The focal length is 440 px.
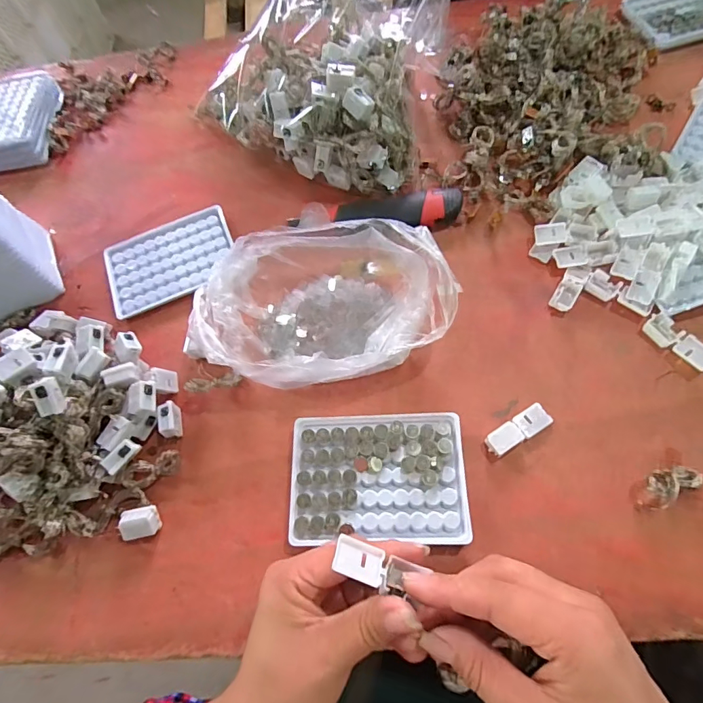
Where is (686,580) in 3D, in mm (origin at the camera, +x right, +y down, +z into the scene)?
(226, 154, 295)

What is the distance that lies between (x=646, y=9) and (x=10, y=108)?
78.1 centimetres

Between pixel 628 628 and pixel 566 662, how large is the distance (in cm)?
14.3

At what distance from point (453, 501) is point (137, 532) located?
0.236 metres

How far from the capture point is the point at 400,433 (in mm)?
337

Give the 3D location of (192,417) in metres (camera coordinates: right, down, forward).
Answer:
(-0.138, 0.057, 0.379)

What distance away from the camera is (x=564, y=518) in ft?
1.042

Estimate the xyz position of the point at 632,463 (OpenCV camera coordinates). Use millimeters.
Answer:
(211, 84, 329)

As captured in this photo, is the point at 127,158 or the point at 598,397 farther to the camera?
the point at 127,158

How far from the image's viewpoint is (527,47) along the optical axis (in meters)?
0.470

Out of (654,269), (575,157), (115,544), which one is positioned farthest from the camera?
(575,157)

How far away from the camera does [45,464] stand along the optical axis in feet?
1.087

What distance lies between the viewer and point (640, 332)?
0.371 metres

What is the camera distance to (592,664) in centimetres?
18.0

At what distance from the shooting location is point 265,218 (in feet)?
1.524

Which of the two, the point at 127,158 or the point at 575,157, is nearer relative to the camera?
the point at 575,157

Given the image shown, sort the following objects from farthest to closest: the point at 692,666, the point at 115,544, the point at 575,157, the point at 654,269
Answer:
the point at 692,666 > the point at 575,157 > the point at 654,269 > the point at 115,544

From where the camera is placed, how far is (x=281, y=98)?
1.419ft

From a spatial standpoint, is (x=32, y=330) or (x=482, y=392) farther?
(x=32, y=330)

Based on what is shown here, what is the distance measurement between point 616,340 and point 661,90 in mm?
318

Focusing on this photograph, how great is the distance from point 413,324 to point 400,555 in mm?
172

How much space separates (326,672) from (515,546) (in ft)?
0.519

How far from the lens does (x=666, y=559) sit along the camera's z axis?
30.1 cm
